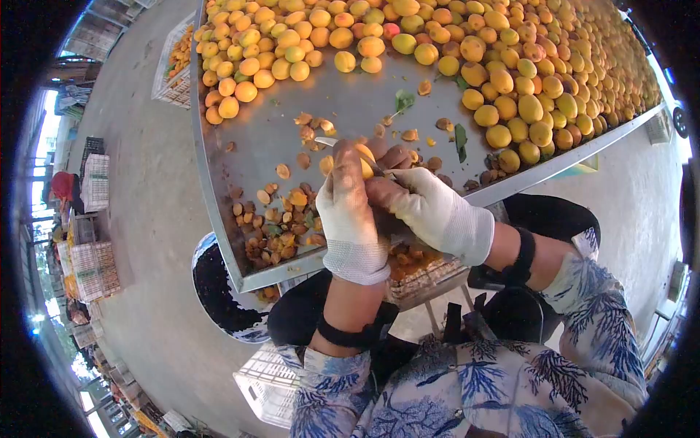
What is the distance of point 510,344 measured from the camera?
23.9 cm

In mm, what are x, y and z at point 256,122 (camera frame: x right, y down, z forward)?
(-198, -183, 379)

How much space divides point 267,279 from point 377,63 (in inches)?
16.03

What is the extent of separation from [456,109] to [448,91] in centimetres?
3.9

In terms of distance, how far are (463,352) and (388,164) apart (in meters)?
0.28

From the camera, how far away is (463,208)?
189 millimetres

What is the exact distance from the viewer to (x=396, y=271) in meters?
0.67

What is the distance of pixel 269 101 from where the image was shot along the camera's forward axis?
37.8cm

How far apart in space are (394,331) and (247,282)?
0.71 m

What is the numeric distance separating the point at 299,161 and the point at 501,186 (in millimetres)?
323

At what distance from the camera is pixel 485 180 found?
31.4 centimetres

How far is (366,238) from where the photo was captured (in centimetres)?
20.2

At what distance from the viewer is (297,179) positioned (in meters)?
0.36

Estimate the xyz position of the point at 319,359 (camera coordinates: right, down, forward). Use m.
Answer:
(-0.046, 0.174, 0.228)

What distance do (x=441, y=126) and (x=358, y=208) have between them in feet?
0.77

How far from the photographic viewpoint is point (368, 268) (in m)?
0.20

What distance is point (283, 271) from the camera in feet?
1.07

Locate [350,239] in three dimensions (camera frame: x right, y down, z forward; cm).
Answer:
(-0.6, 2.1, 20.0)
